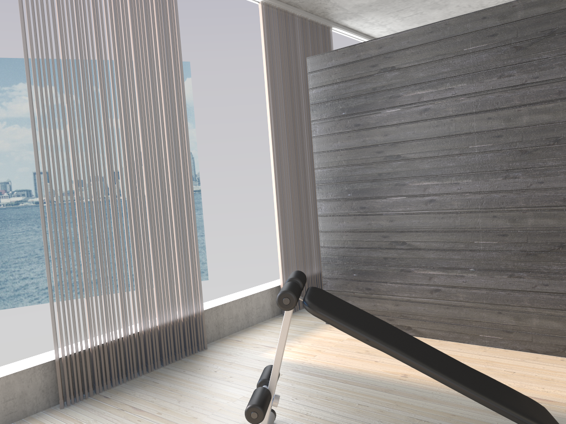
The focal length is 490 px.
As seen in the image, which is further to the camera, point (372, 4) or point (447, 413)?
point (372, 4)

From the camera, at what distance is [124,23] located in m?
3.11

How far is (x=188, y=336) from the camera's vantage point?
3.47m

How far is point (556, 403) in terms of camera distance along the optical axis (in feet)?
7.77

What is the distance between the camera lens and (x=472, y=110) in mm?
3125

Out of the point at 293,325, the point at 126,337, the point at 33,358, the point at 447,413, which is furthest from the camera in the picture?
the point at 293,325

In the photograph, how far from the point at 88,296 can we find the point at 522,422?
231cm

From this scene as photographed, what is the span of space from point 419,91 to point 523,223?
3.58 feet

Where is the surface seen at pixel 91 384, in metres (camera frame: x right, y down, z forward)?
(-1.12, 1.01, 2.88)

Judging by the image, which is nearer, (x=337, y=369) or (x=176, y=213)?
(x=337, y=369)

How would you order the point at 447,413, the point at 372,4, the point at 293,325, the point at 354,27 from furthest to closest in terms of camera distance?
the point at 354,27 → the point at 372,4 → the point at 293,325 → the point at 447,413

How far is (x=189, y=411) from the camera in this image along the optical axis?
2593mm

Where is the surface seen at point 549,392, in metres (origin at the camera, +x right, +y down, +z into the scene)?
(1.36, 0.92, 2.49)

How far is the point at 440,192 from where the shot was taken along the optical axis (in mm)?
3300

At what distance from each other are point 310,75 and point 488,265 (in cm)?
193

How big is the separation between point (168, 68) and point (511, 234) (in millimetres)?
2503

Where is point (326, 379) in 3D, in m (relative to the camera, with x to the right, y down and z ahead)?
(0.25, 0.98, 2.88)

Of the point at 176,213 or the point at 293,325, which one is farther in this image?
the point at 293,325

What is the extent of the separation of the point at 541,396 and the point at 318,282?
247cm

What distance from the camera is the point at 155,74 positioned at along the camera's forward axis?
10.8 feet

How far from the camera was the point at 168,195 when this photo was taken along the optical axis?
336 cm

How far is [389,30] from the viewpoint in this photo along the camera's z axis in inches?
213

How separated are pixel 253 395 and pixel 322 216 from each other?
6.77 ft
